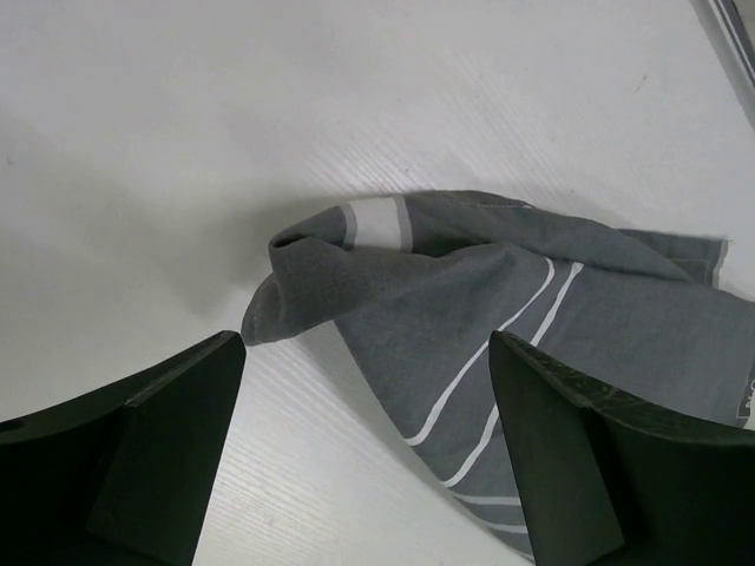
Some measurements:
How far ahead of your fingertips is the cloth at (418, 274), counting only the way the gripper faces (centimeters)? Tell me briefly. 5.3 centimeters or so.
If I wanted my jaws lined up with the cloth, how far would I slide sideways (centimeters)? Tell me briefly. Approximately 2.3 centimeters to the right.
